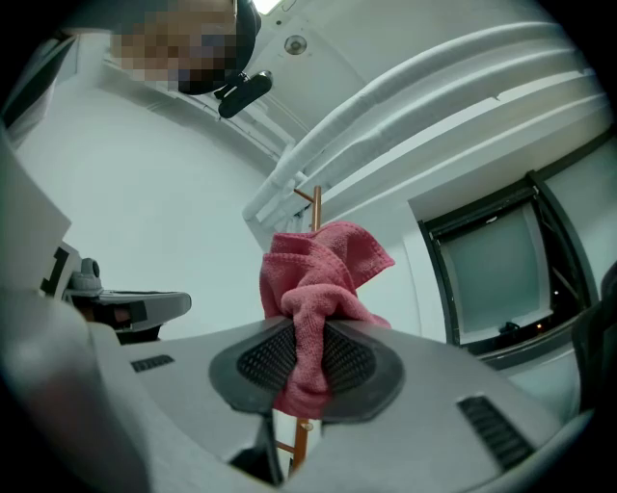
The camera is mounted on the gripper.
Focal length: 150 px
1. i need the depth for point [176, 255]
I'd estimate 70.1 centimetres.
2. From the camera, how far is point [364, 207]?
About 86.7 centimetres from the camera.
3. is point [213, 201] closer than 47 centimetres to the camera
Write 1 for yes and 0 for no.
0
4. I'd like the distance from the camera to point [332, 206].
Estimated at 99.9 centimetres.
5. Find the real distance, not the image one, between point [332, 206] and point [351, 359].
About 100.4 centimetres.
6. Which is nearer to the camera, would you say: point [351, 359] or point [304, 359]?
Point [351, 359], by the look of it.
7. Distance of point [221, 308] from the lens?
It's 81.8 centimetres away.
